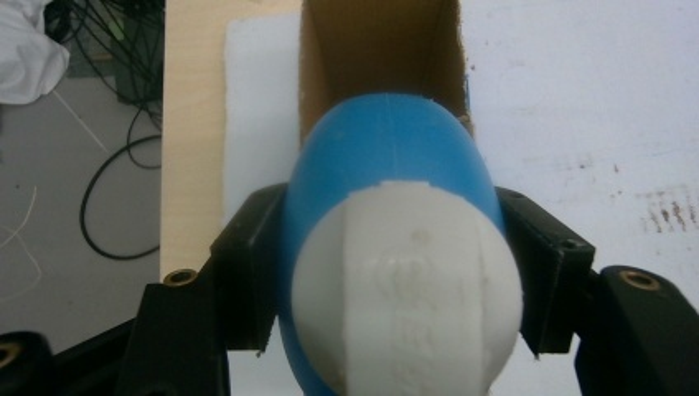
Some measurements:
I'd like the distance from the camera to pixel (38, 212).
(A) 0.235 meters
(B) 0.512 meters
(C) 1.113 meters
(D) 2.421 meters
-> (C)
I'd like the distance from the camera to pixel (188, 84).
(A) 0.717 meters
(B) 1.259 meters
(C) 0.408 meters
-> (C)
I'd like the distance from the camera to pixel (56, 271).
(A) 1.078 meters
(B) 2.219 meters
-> (A)
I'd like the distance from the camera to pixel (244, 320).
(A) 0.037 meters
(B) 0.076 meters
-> (B)
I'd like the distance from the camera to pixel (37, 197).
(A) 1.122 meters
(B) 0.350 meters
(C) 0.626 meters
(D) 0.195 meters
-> (A)
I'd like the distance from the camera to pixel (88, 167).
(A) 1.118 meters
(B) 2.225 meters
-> (A)
